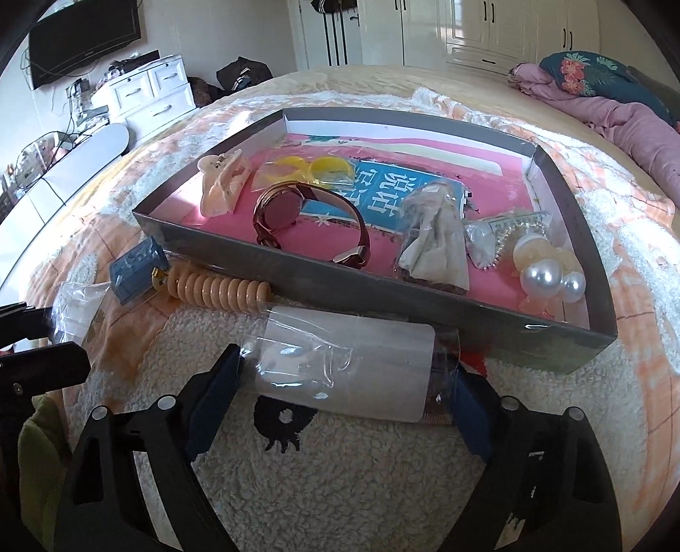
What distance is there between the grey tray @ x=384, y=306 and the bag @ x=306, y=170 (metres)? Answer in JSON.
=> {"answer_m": 0.141}
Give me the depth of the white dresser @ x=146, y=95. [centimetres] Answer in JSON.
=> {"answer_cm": 87.5}
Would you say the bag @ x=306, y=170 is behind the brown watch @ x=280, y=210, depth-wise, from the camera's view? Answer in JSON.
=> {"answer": true}
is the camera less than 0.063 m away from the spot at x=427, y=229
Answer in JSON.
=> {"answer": false}
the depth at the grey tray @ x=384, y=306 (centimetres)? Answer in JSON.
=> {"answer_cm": 10.6}
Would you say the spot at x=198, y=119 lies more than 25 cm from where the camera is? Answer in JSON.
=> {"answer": true}
